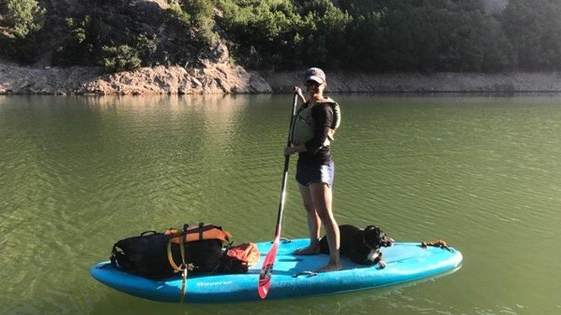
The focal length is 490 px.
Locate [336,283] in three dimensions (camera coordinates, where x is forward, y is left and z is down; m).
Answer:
(6.76, -0.77, 1.72)

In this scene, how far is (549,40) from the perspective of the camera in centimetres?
7225

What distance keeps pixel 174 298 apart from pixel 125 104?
3712 cm

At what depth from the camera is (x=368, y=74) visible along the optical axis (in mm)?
68812

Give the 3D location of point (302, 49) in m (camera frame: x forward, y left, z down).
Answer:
(64.94, -2.83, -14.26)

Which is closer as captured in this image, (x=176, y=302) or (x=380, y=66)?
(x=176, y=302)

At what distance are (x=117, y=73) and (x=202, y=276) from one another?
53538 mm

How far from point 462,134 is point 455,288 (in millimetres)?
18211

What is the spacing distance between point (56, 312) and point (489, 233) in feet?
25.4

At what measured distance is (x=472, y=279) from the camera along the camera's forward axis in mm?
7434

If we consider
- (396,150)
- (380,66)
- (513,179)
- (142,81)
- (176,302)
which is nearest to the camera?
(176,302)

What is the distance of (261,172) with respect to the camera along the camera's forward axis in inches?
604

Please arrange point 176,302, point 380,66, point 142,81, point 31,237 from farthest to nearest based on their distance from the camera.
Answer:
point 380,66, point 142,81, point 31,237, point 176,302

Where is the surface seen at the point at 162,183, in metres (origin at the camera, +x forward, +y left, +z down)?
(13.69, 3.27, 0.73)

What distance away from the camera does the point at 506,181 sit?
14.1 m

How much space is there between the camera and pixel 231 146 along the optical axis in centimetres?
2027

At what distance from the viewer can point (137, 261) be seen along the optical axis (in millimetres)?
6398

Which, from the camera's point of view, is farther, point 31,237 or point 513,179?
point 513,179

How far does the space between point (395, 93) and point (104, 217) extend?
187ft

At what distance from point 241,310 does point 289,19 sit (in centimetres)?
6426

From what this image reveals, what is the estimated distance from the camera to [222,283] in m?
6.47

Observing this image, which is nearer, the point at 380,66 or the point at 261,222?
the point at 261,222

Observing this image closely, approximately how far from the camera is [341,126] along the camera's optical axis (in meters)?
27.0
